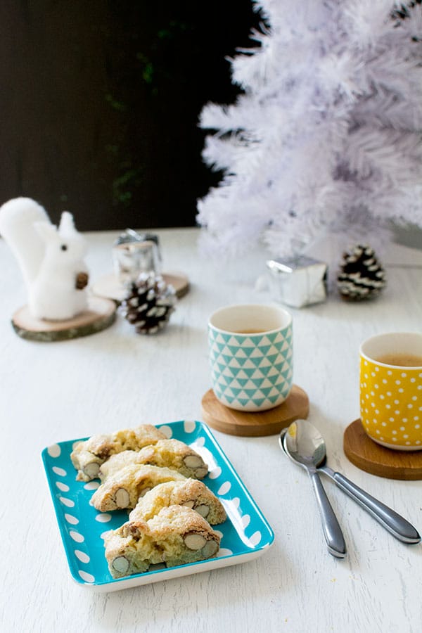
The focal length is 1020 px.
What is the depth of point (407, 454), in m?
0.774
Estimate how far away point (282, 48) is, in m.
1.104
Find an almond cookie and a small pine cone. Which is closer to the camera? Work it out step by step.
Almond cookie: at (160, 542), depth ≈ 67.0 cm
Small pine cone: at (148, 303), depth ≈ 105.9 cm
Comparison: 67.0 < 105.9
Closer: almond cookie
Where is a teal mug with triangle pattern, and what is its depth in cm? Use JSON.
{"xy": [250, 356], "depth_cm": 82.2}
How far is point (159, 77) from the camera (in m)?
1.433
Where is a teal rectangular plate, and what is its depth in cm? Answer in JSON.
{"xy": [94, 523], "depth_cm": 72.2}
